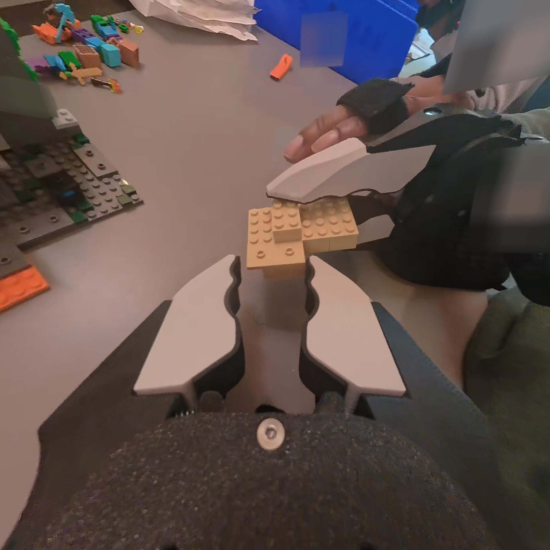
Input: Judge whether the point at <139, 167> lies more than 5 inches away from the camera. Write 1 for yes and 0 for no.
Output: 1
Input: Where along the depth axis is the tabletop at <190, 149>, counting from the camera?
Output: About 9.1 inches from the camera.
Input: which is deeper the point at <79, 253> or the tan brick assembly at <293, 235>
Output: The point at <79, 253>.
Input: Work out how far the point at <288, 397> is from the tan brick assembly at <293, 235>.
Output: About 4.2 inches, straight-line.
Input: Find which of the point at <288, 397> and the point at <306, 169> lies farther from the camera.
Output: The point at <288, 397>, by depth.
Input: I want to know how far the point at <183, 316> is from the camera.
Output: Around 3.3 inches.
